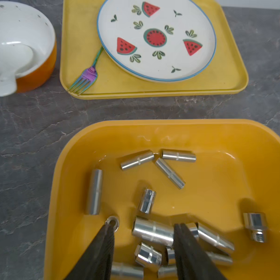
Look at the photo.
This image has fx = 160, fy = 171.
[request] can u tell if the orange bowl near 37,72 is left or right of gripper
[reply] Left
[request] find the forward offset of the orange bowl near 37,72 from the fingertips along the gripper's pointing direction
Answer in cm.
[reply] About 13.2 cm
